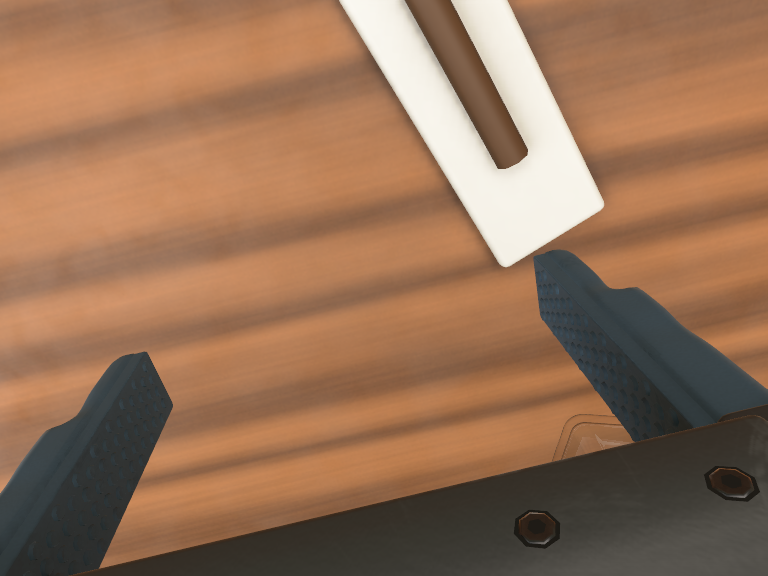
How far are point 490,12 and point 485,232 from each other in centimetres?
9.8

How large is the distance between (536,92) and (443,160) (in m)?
0.051

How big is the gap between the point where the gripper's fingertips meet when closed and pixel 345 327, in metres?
0.137

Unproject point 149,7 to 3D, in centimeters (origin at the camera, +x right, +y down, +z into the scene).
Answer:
(-9.7, -11.6, 21.9)

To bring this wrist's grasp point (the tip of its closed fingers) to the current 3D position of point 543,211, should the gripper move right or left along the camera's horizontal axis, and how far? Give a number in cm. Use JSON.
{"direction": "right", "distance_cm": 8.9}

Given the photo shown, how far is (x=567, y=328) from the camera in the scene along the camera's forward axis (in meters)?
0.131

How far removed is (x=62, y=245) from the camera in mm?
257

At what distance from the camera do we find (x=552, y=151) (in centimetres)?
25.0

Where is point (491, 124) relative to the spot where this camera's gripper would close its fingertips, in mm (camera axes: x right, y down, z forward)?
(58, -85, 81)

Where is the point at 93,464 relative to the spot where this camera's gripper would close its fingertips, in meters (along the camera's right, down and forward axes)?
(-0.052, 0.025, -0.038)

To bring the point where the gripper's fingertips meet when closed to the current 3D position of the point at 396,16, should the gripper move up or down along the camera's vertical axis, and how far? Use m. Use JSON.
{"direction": "up", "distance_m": 0.126}

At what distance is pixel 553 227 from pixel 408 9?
0.402 feet

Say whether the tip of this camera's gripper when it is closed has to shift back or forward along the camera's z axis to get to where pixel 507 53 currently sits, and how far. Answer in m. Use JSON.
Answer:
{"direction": "forward", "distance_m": 0.079}

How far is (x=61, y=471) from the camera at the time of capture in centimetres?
10.7

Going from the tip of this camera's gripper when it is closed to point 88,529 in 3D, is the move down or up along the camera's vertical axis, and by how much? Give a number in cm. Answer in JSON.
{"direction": "down", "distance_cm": 3.6}

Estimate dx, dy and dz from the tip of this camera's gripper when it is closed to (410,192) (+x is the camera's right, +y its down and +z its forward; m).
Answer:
(0.024, -0.060, 0.109)

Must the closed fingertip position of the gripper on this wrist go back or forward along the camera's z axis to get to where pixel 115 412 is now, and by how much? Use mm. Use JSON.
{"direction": "back", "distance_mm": 25}

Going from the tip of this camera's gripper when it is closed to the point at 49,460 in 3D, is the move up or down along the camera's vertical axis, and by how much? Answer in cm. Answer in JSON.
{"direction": "down", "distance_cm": 2.3}

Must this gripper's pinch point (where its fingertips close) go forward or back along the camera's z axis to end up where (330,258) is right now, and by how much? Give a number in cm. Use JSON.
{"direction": "forward", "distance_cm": 11.9}

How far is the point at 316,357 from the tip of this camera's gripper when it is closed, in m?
0.148
